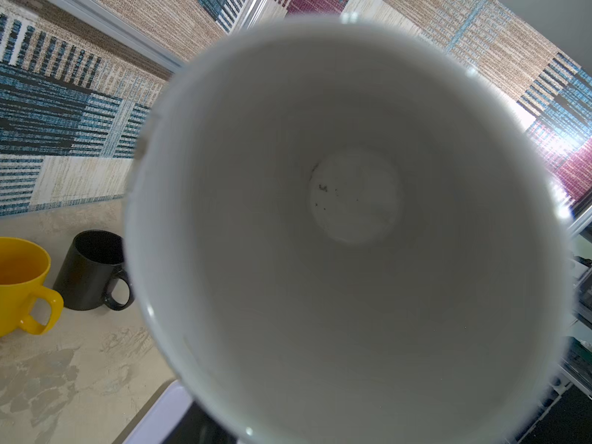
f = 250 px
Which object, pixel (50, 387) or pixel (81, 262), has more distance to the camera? pixel (81, 262)
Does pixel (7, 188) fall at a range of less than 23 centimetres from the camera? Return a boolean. false
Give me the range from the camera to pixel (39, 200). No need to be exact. approximately 52 centimetres
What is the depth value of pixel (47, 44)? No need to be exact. approximately 38 centimetres
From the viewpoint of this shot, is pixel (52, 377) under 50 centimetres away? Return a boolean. true
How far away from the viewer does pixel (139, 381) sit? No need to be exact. approximately 39 centimetres
